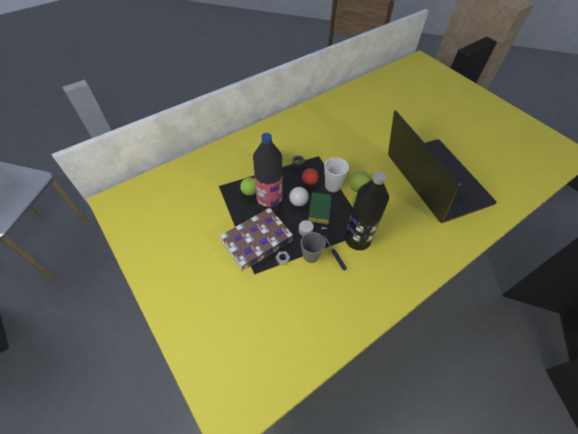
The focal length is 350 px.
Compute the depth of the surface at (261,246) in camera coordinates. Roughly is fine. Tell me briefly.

Roughly 1.1 m from the viewpoint.

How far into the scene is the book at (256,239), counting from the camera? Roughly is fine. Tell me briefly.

1.1 m from the camera.

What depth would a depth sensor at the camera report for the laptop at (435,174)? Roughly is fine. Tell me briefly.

Its depth is about 1.1 m.

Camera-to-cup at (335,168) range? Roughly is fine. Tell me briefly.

Its depth is about 1.3 m.

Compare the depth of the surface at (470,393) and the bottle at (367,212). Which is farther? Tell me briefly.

The surface at (470,393), it's more distant.

